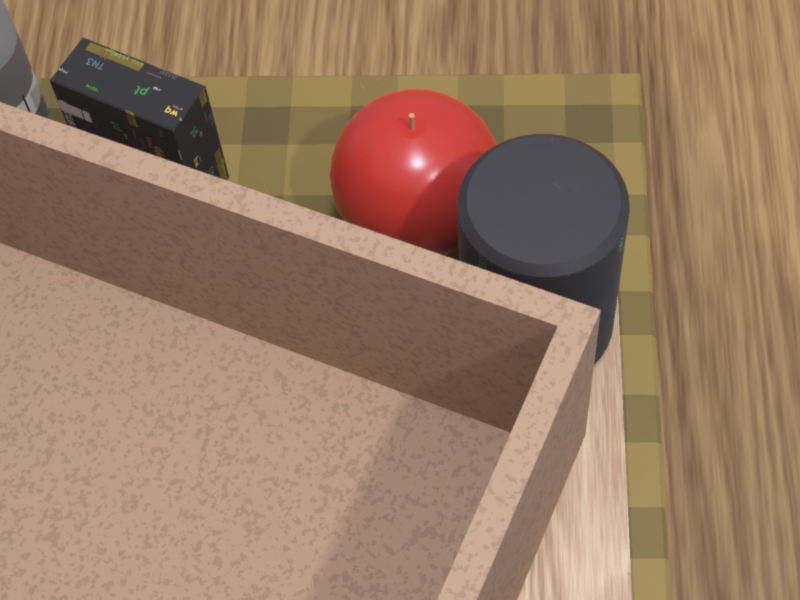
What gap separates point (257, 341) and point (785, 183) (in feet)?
2.912

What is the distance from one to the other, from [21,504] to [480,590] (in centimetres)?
25.7

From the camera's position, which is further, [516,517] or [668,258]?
[668,258]

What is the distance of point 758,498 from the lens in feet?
4.445

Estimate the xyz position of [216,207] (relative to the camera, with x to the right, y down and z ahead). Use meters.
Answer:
(-0.078, -0.039, 0.661)

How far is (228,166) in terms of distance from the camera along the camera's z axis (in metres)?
0.818

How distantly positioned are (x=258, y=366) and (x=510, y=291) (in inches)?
6.70

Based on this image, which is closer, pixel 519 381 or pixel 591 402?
pixel 519 381

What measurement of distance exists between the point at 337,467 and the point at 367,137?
0.156 m

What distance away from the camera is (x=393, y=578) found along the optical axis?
69.6 cm

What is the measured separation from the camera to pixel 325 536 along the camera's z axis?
0.708 metres

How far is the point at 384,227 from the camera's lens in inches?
28.88

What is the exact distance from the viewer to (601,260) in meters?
0.655

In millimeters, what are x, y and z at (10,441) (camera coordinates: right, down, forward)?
(-186, 68, 740)

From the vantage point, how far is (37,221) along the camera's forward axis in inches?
29.67

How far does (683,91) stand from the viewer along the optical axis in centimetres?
157.7

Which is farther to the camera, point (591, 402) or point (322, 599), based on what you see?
point (591, 402)

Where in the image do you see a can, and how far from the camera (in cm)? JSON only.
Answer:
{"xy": [548, 220], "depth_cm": 66.0}
